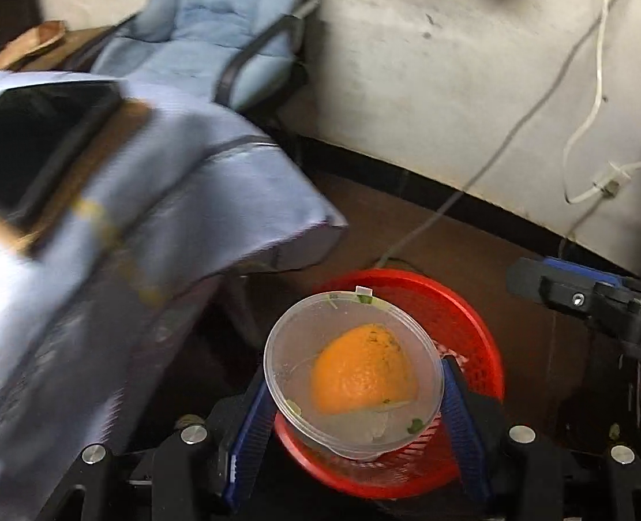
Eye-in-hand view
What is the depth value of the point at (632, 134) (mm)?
It's roughly 581 mm from the lens.

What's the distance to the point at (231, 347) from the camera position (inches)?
About 14.9 in.

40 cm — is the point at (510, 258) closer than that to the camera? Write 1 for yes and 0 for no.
0

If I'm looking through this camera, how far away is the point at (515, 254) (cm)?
Maybe 102.7 cm.

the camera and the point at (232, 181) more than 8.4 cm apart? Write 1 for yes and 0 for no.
1

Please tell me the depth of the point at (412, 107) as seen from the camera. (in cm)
I'd say 86.6 cm.

